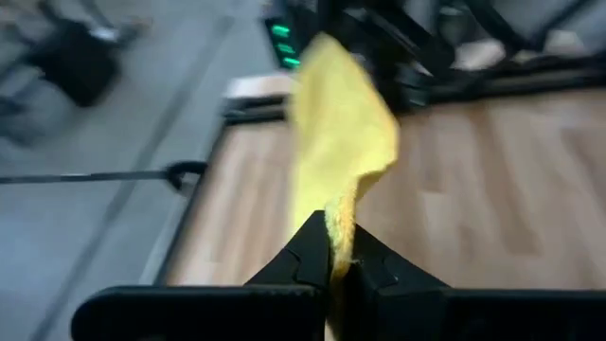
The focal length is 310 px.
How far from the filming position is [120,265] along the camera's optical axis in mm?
1638

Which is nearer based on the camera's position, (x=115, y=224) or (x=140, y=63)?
(x=115, y=224)

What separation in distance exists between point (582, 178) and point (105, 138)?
286.1 centimetres

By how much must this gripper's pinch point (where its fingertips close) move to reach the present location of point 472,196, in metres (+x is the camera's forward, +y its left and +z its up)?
(0.340, -0.235, -0.015)

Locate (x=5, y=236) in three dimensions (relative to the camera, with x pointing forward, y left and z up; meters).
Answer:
(2.023, 2.000, -0.420)

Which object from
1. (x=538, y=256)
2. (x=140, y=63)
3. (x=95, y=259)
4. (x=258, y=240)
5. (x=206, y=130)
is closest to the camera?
(x=538, y=256)

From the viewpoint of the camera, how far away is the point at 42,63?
2.504 metres

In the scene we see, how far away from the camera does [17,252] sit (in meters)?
1.900

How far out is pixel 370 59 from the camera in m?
0.546

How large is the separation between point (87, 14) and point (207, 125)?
8.758 ft

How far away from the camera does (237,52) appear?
2.758 meters

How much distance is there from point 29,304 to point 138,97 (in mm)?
1771

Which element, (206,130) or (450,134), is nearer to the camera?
(450,134)

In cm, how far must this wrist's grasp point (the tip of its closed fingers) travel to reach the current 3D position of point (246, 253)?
41.1

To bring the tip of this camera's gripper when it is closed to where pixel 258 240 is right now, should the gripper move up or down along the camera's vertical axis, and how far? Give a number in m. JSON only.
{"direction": "down", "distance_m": 0.090}

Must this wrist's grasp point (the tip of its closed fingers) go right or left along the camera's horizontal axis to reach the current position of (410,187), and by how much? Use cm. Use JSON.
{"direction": "right", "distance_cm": 15.7}

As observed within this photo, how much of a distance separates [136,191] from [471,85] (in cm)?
200.6

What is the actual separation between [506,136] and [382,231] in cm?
26.4

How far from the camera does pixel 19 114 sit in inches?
111.18

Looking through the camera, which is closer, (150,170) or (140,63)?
(150,170)

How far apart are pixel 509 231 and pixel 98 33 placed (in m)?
4.291

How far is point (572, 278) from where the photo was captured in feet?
1.161

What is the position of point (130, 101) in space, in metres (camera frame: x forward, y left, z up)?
(2.720, 1.567, 0.639)

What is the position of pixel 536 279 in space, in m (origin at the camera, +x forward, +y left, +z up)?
(0.363, -0.276, -0.128)

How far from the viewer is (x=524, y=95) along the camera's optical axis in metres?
0.541

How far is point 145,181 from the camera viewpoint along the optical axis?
2012 millimetres

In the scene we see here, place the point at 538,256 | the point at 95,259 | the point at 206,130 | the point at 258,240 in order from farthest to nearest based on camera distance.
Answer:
the point at 206,130 > the point at 95,259 > the point at 258,240 > the point at 538,256
